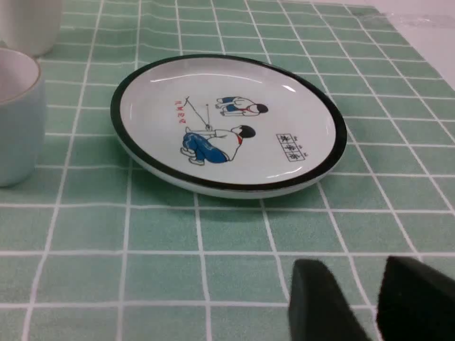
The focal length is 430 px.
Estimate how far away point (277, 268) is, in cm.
27.2
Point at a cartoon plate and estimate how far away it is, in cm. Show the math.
Location: (228, 126)
Opposite edges: (111, 112), (346, 141)
Span in pixels = √((346 − 111)² + (141 − 112)²) = 237 px
Actual span ≈ 18.7 cm
Distance from the camera = focal length × actual span ÷ span in pixels = 430 × 18.7 ÷ 237 = 33.9 cm
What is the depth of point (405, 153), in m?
0.376
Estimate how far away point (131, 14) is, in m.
0.525
